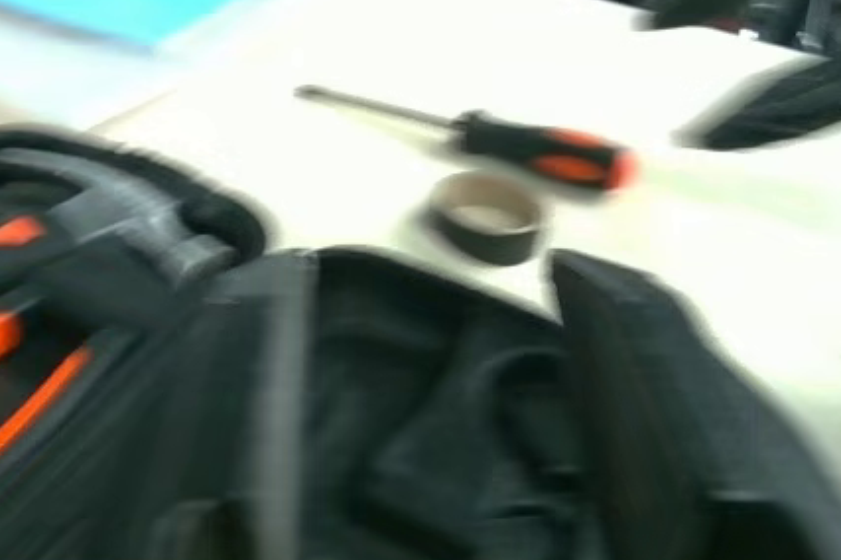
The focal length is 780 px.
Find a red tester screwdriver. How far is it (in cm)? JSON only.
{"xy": [570, 156], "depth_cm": 38.1}
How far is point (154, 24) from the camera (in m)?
0.45
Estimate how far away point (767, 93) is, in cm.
23.4
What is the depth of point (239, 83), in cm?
41.2
